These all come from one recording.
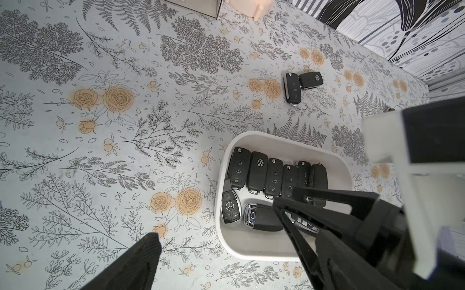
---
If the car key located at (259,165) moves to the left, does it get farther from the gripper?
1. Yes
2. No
2
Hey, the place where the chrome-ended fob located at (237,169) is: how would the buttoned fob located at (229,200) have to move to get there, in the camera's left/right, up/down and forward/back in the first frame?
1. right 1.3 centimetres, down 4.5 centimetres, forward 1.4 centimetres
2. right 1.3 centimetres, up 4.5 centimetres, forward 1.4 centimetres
2
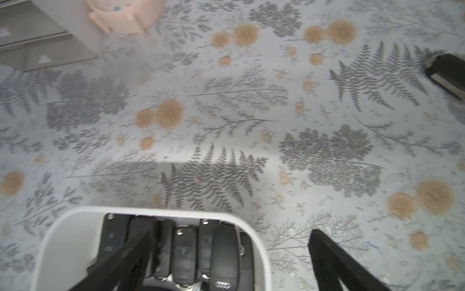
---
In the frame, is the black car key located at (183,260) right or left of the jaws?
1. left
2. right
1
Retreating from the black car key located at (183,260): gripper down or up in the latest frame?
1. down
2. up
2
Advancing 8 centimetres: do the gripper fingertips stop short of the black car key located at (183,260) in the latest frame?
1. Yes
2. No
2
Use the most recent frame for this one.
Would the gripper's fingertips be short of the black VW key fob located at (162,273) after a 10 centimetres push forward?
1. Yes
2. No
2
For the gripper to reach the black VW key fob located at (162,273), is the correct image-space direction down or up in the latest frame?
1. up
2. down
2
